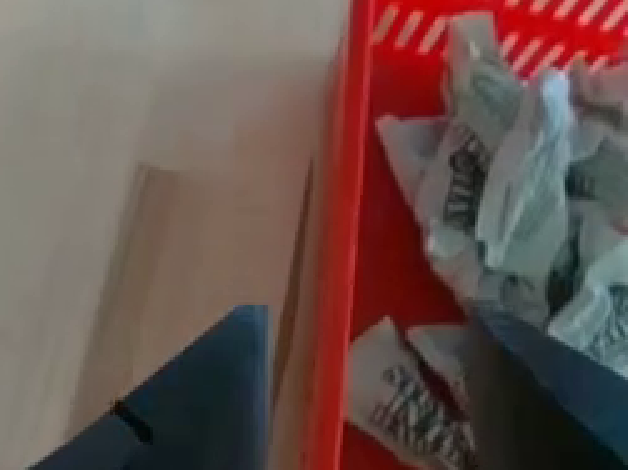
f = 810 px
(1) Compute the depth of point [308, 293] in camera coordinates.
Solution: 0.21 meters.
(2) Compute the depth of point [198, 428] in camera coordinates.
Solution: 0.07 meters.
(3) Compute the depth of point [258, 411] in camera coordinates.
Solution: 0.09 meters.
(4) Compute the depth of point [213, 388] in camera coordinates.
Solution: 0.08 meters.
